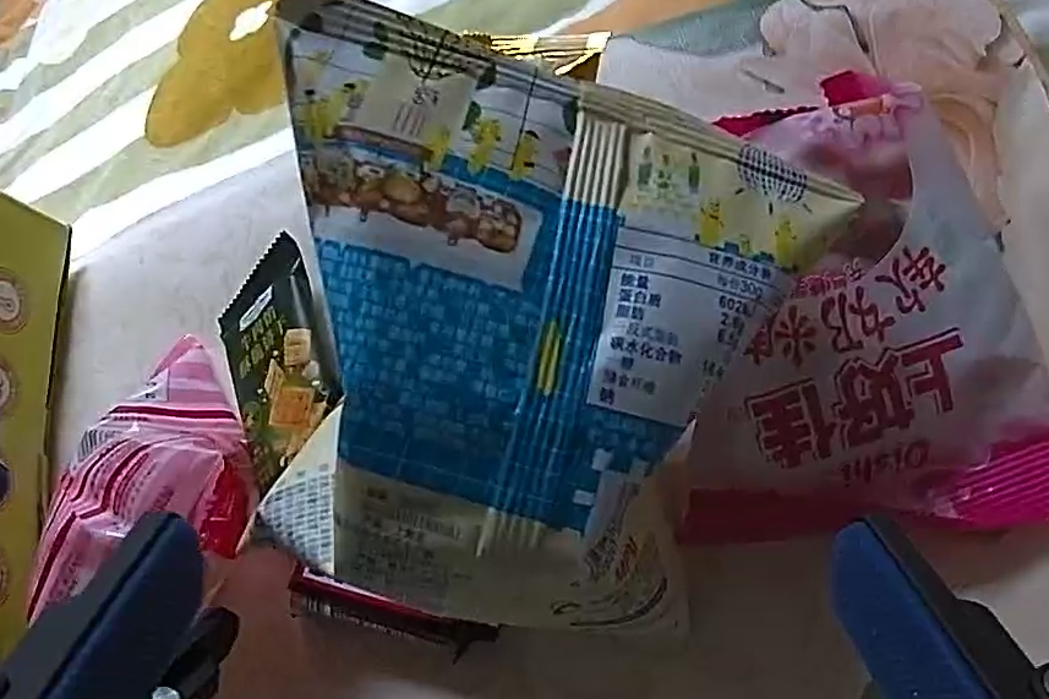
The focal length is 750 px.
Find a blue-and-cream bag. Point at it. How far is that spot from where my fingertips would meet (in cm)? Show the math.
Where the fingertips would meet: at (517, 516), depth: about 12.9 cm
Blue-and-cream bag: at (511, 355), depth: about 11.4 cm
Forward = object depth - fingertip depth = 11.4 - 12.9 = -1.5 cm
Right of the fingertips: about -0.1 cm
Down from the fingertips: about -2.9 cm
Straight-line distance = sqrt(forward^2 + right^2 + down^2) = sqrt((-1.5)^2 + (-0.1)^2 + (-2.9)^2) = 3.3 cm
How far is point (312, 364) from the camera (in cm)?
22.8
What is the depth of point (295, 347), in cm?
23.5
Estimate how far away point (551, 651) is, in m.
0.18
